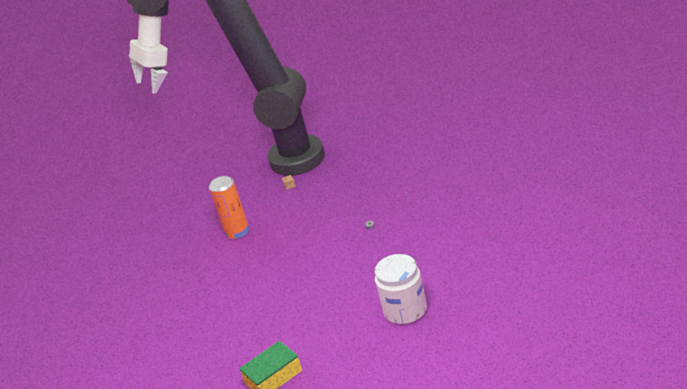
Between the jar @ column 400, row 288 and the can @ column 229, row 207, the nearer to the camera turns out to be the jar.
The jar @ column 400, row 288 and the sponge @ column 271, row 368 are 26 centimetres apart.
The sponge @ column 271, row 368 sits 165 centimetres from the camera.
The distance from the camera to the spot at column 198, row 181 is 228 centimetres.
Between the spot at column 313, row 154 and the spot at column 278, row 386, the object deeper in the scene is the spot at column 313, row 154.
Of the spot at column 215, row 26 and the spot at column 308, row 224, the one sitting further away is the spot at column 215, row 26.
